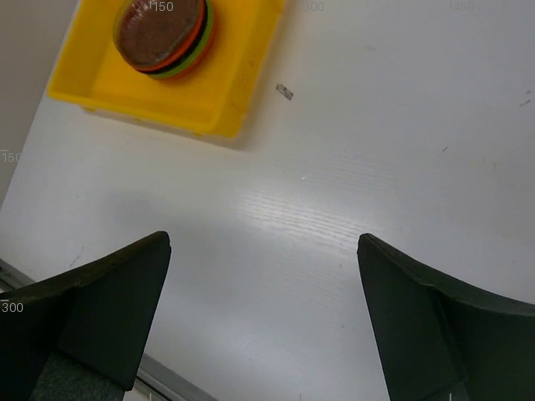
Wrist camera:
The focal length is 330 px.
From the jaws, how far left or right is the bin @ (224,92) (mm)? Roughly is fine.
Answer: 56 millimeters to the left
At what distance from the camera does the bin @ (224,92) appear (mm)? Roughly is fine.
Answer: 389 millimeters
